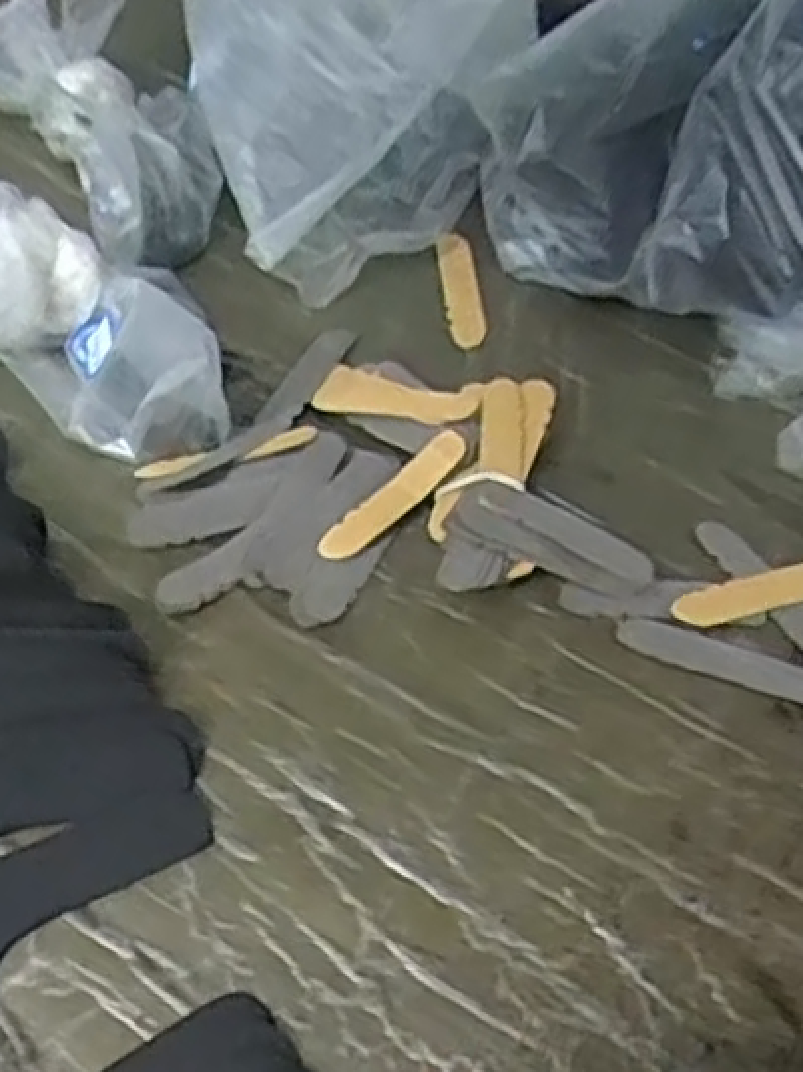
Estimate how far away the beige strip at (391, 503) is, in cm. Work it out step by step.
Endpoints: (323, 559), (464, 437)
Actual size ≈ 8.3 cm
Apparent size = √((464 − 323)² + (559 − 437)²) = 186 px
Focal length ≈ 1180 px
Distance = focal length × actual size / apparent size = 1180 × 8.3 / 186 = 52.7 cm
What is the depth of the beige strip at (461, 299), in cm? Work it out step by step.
Endpoints: (448, 233), (472, 350)
Actual size ≈ 6.3 cm
Apparent size = √((472 − 448)² + (350 − 233)²) = 119 px
Distance = focal length × actual size / apparent size = 1180 × 6.3 / 119 = 62.5 cm
